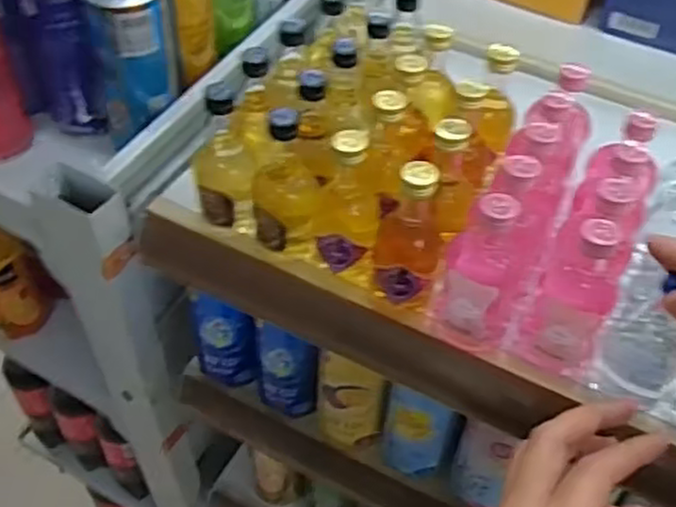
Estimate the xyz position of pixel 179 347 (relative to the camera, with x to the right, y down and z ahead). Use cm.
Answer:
(-14.3, 8.5, 68.6)

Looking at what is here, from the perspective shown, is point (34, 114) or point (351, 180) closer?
point (351, 180)

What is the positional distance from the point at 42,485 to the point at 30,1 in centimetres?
131.3

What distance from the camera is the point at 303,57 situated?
0.51 m

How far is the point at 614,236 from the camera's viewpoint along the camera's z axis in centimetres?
36.5

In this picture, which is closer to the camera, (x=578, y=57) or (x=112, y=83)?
(x=112, y=83)

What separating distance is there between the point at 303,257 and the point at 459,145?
0.12 metres

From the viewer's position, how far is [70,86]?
0.59 metres

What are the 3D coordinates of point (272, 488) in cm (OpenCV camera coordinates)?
(-6.7, 24.2, 77.7)

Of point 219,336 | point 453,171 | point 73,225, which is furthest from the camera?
point 219,336

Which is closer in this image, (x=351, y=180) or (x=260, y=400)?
(x=351, y=180)

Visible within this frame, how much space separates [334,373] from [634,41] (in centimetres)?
39.3

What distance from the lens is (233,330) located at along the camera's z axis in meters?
0.58

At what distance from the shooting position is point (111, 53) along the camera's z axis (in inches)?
21.50

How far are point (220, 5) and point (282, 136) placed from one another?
0.814 feet

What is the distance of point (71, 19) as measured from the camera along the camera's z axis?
0.55 meters

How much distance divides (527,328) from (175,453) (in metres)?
0.45

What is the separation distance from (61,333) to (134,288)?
0.942 feet

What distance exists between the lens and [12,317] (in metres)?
0.78

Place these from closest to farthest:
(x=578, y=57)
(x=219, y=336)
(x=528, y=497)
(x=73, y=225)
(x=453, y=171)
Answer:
(x=528, y=497) < (x=453, y=171) < (x=73, y=225) < (x=219, y=336) < (x=578, y=57)

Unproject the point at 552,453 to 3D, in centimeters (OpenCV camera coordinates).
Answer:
(10.2, 9.5, 35.6)

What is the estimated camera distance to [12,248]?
73.2cm

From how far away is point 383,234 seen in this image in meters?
0.43
